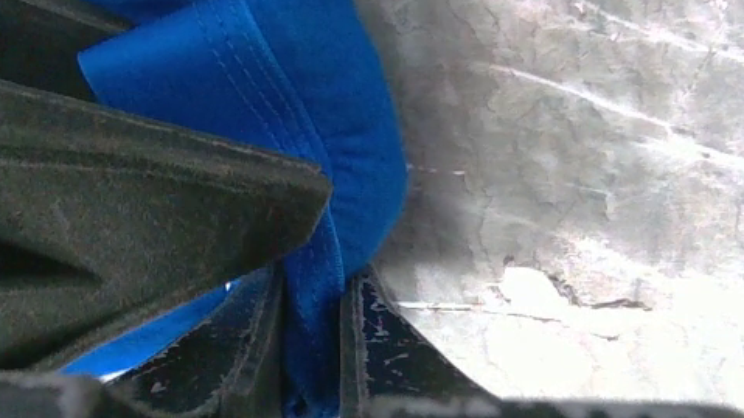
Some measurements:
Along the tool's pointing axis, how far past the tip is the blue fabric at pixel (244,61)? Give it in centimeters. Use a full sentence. The gripper's remaining advance to be level with the blue fabric at pixel (244,61) is 0.7 cm.
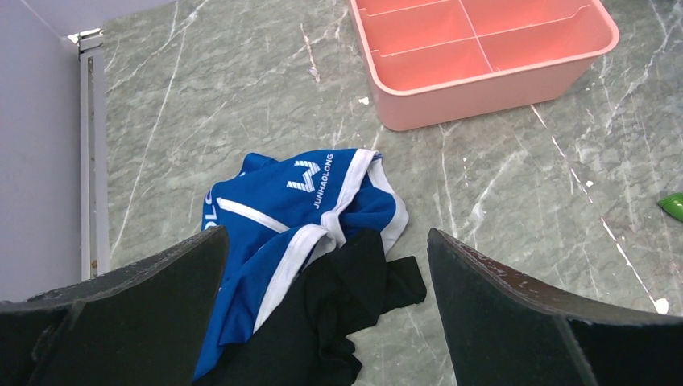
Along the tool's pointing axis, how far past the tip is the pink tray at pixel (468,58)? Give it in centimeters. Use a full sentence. The gripper's remaining advance to be level with the pink tray at pixel (468,58) is 27.0 cm.
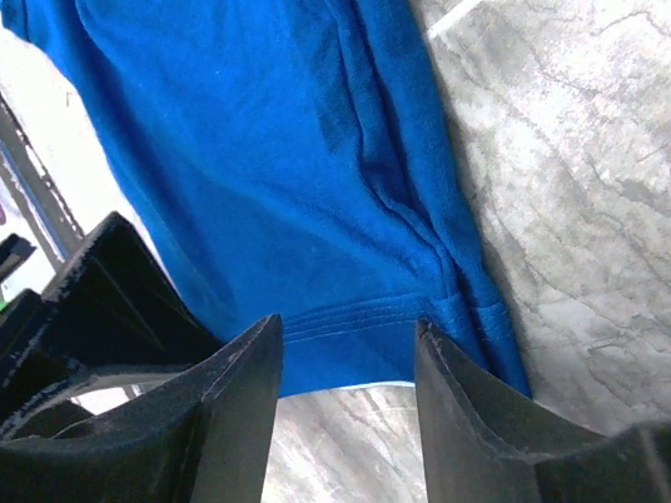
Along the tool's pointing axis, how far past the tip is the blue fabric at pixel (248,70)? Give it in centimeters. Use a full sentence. The gripper's remaining advance to be level with the blue fabric at pixel (248,70) is 6.4 cm.
